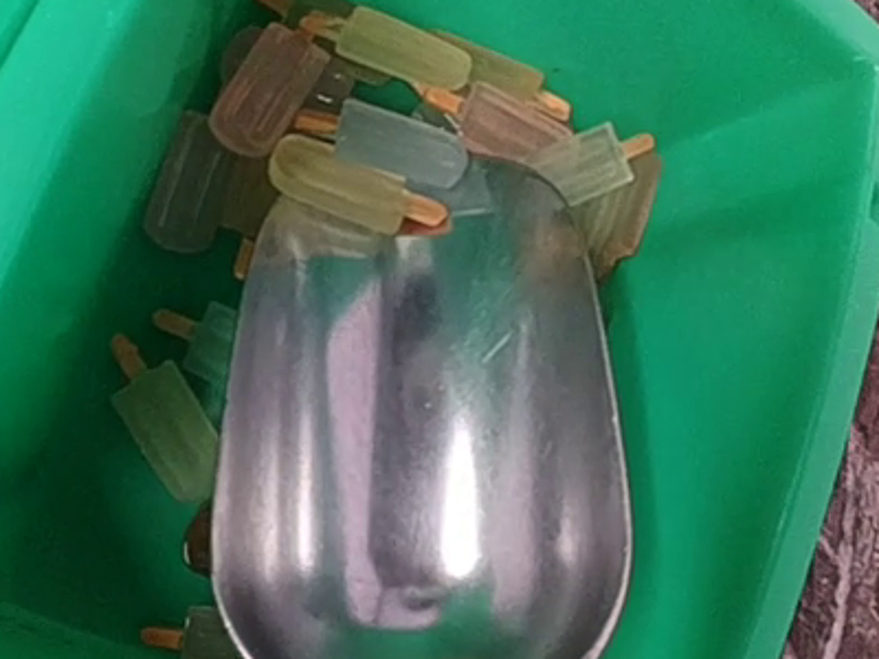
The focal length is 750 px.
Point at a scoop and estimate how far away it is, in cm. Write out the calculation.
Position in the image: (425, 534)
Edge pixels: (216, 571), (628, 518)
Size in the image = sqrt((628 - 216)^2 + (571 - 518)^2) = 415 px
Real size: about 5.8 cm
Distance from the camera = focal length * real size / size in the image = 750 * 5.8 / 415 = 10.5 cm
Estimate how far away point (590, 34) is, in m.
0.125
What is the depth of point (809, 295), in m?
0.112
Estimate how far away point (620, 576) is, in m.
0.099
